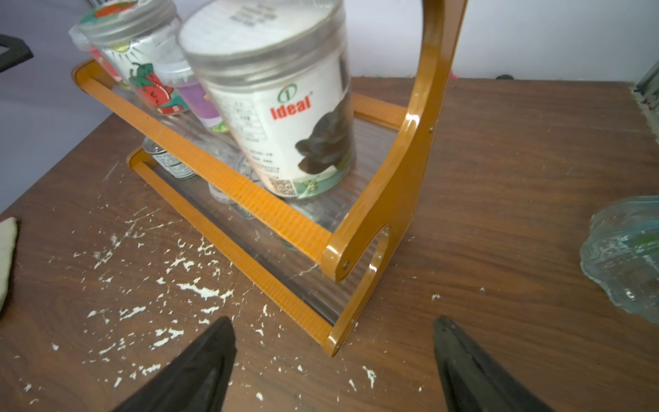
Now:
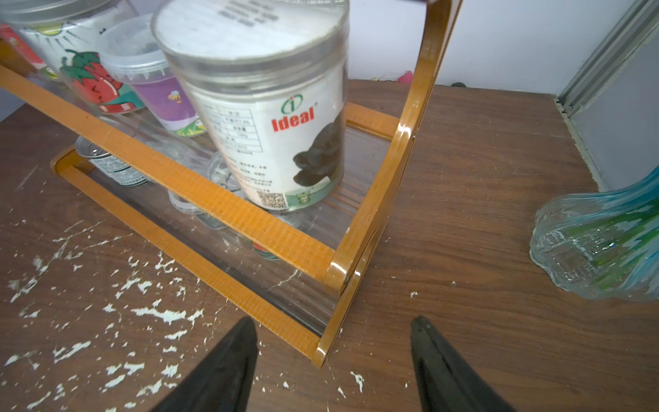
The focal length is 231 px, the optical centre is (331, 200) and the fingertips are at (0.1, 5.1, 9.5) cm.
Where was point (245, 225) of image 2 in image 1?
[259, 210]
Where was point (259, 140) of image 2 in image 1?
[262, 128]
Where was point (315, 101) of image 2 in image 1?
[310, 90]
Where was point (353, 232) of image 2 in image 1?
[350, 218]
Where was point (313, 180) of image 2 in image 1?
[318, 168]
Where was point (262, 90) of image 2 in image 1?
[258, 81]
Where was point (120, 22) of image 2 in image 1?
[170, 36]
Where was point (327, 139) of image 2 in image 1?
[329, 128]
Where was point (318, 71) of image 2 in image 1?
[309, 61]
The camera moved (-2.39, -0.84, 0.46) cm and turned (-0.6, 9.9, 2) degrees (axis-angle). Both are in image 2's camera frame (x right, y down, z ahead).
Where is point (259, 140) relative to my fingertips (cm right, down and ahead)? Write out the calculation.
Match in image 1: (262, 128)
Lens distortion: small
Without the rotation = (262, 128) rotated by (0.6, -9.9, -2) degrees = (213, 123)
Disparity in x = 213 - 259 = -46 px
Pixels from centre = 213 - 331 = -118 px
Depth = (focal length * move right - pixels from centre * move ahead) / disparity = (231 * (-2.39) - (-118) * 0.46) / (-46) = (-552.09 - (-54.28)) / (-46) = -497.81 / (-46) = 10.8 cm
Right of the camera ≈ -3.4 cm
Down from the camera ≈ -2.6 cm
Offset = (right, down, depth) - fingertips = (-3.4, -2.6, 10.8) - (0.1, 5.1, 9.5) = (-3.5, -7.7, 1.3) cm
Would closing now pinch that exact spot? no
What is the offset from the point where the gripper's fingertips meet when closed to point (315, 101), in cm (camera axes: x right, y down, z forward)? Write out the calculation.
Match in image 1: (310, 90)
Lens distortion: small
Without the rotation = (310, 90) rotated by (0.6, -9.9, -2) degrees = (264, 85)
Disparity in x = 264 - 315 = -51 px
Pixels from centre = 264 - 331 = -67 px
Depth = (focal length * move right - pixels from centre * move ahead) / disparity = (231 * (-2.39) - (-67) * 0.46) / (-51) = (-552.09 - (-30.82)) / (-51) = -521.27 / (-51) = 10.2 cm
Right of the camera ≈ -0.7 cm
Down from the camera ≈ -4.1 cm
Offset = (right, down, depth) - fingertips = (-0.7, -4.1, 10.2) - (0.1, 5.1, 9.5) = (-0.8, -9.2, 0.7) cm
Would closing now pinch that exact spot? no
